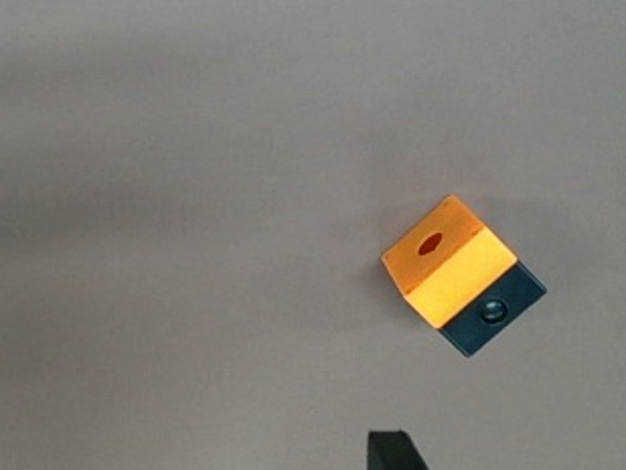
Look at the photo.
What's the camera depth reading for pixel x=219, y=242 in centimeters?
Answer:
58.6cm
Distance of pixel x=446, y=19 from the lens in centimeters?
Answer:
55.0cm
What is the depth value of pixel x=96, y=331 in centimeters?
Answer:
59.9cm
